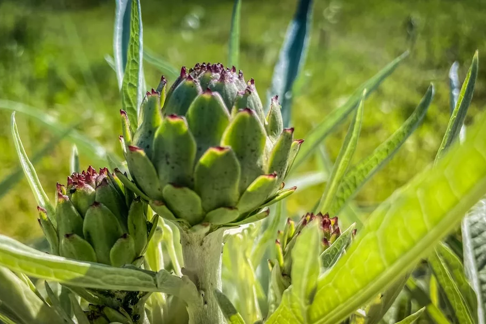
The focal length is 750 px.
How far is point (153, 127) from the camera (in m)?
0.30
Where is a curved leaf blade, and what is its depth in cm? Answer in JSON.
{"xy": [379, 155], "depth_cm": 39.0}
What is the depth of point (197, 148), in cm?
29.7
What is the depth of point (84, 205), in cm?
32.7
